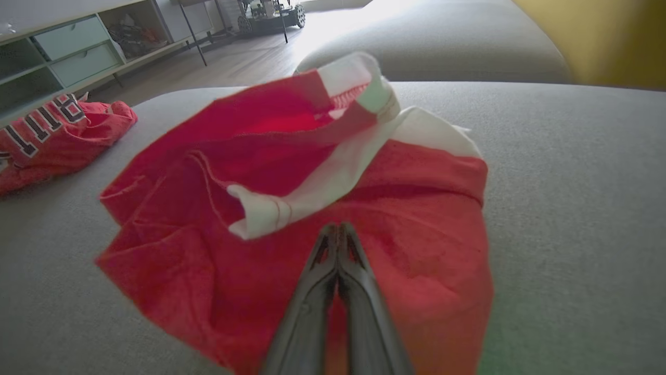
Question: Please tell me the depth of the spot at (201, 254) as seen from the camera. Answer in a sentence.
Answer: The spot at (201, 254) has a depth from the camera of 105 mm.

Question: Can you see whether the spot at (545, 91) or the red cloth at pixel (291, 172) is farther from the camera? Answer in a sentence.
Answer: Of the spot at (545, 91) and the red cloth at pixel (291, 172), the one farther from the camera is the spot at (545, 91).

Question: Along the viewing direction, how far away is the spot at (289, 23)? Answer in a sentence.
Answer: The distance from the camera to the spot at (289, 23) is 2208 mm.

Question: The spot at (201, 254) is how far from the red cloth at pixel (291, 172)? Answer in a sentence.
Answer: The distance from the red cloth at pixel (291, 172) to the spot at (201, 254) is 50 mm.

